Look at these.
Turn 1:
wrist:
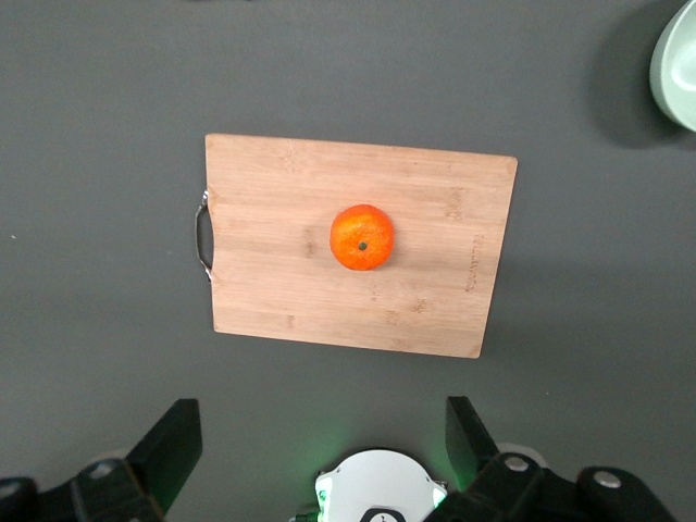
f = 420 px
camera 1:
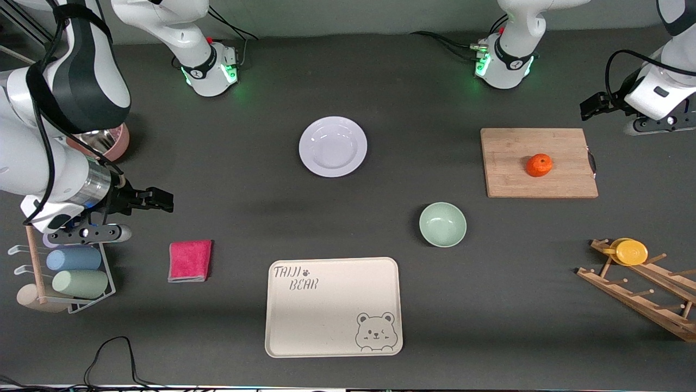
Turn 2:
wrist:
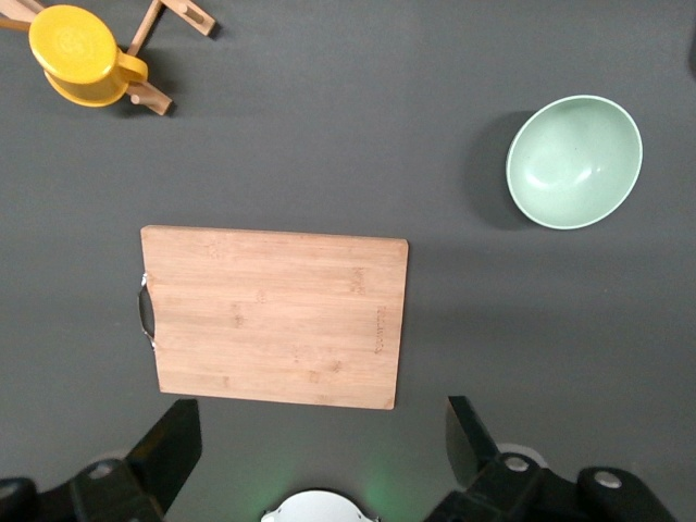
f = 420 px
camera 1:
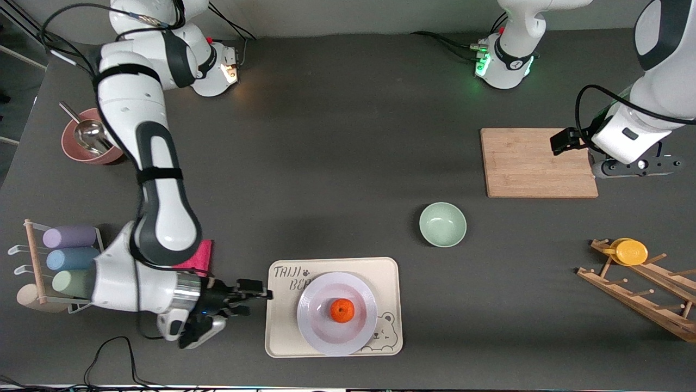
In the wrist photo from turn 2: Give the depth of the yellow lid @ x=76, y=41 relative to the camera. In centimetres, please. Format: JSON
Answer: {"answer_cm": 37.6}
